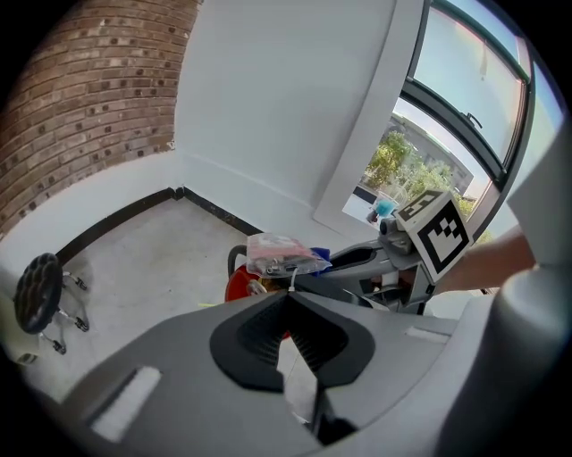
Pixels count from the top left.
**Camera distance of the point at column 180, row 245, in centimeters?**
Approx. 60.4cm

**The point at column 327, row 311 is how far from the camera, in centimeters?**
Approx. 6.9cm

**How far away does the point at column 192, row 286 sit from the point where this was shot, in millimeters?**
Approx. 481mm

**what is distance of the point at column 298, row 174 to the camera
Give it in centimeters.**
Approx. 51.4cm

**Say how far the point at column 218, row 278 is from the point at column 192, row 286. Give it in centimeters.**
Approx. 12.1cm

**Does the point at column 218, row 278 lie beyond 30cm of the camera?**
Yes

